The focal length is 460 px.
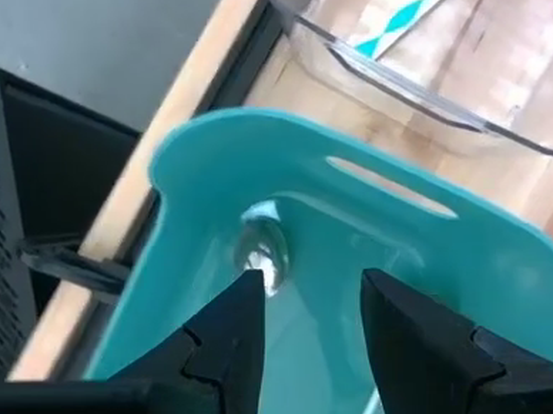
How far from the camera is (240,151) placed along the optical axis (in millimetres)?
199

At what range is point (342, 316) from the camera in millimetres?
284

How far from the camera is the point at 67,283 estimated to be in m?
0.29

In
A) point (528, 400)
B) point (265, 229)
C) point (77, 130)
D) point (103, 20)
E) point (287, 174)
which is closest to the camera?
point (528, 400)

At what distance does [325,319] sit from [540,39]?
21.6 centimetres

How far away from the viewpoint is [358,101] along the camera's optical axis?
28.9 centimetres

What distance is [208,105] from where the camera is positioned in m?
0.28

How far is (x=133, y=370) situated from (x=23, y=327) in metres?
0.61

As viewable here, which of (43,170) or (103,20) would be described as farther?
(103,20)

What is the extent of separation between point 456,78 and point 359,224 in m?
0.11

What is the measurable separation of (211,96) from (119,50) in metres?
0.98

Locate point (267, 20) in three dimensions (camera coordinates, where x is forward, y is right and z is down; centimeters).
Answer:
(27.9, -0.6, -11.3)

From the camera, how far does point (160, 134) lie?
291 mm

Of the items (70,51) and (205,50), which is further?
(70,51)

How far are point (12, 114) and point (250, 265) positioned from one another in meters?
0.48

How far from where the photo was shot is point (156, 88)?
1.14 meters

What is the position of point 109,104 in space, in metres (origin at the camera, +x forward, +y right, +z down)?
(1.142, -0.417, -0.255)

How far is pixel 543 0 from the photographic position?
0.925 feet

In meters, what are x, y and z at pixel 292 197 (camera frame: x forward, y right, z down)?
(0.283, 0.010, -0.006)

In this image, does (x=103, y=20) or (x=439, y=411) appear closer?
(x=439, y=411)

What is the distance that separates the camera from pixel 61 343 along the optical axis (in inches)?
11.33

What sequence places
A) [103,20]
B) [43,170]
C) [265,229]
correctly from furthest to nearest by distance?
[103,20] > [43,170] > [265,229]

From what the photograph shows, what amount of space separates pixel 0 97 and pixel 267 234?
48.1 cm
